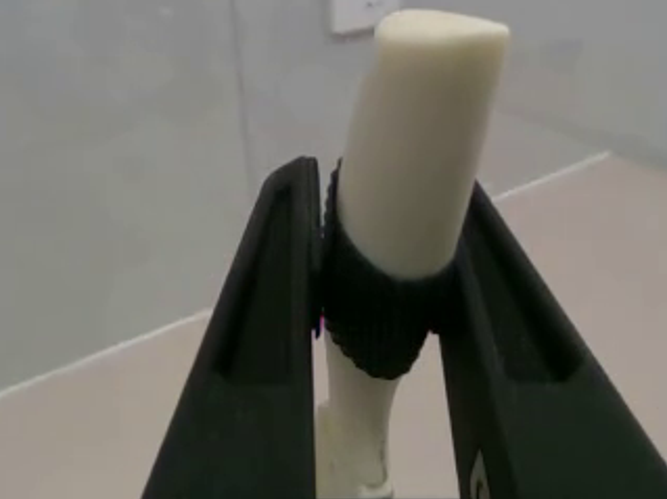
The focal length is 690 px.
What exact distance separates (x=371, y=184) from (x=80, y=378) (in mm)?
661

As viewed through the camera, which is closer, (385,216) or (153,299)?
(385,216)

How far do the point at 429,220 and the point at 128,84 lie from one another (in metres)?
0.564

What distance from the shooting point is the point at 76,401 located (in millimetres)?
655

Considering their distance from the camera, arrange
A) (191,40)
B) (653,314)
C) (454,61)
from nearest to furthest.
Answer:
(454,61)
(191,40)
(653,314)

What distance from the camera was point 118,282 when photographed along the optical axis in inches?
27.39

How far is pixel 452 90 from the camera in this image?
8.1cm

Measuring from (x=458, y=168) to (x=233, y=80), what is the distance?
0.597m

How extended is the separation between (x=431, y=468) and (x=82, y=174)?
402 mm

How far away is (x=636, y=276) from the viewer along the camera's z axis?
32.42 inches

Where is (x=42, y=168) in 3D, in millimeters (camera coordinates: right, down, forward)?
(-258, -73, 600)

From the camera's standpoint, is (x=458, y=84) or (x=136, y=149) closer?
(x=458, y=84)

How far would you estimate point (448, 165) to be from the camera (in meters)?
0.087

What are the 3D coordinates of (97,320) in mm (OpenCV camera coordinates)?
(-242, 73, 699)

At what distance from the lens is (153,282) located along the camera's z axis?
722mm

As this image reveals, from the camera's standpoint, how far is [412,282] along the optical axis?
0.094m

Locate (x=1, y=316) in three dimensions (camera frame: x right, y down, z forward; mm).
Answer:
(-310, 62, 633)

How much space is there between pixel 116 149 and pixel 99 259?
0.380ft

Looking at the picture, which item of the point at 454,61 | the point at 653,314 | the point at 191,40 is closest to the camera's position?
the point at 454,61

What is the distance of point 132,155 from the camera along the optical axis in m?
0.642

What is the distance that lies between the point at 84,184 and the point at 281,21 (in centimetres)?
24.1

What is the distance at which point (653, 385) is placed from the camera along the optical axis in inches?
25.90

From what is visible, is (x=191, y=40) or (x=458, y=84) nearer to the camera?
(x=458, y=84)
